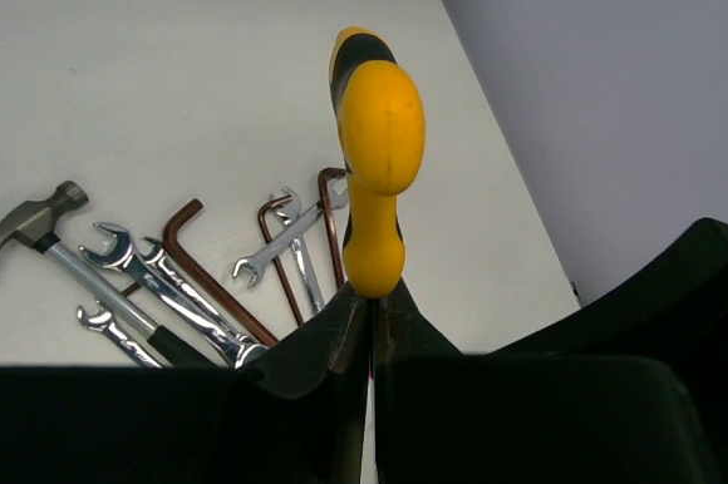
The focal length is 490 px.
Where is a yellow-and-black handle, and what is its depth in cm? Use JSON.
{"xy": [374, 94], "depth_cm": 8.5}
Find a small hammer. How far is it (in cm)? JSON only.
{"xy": [30, 223], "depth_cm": 30.6}
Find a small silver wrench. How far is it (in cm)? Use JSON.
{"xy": [254, 263], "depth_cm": 39.9}
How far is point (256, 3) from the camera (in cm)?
48.0
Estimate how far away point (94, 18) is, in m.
0.380
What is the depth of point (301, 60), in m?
0.495
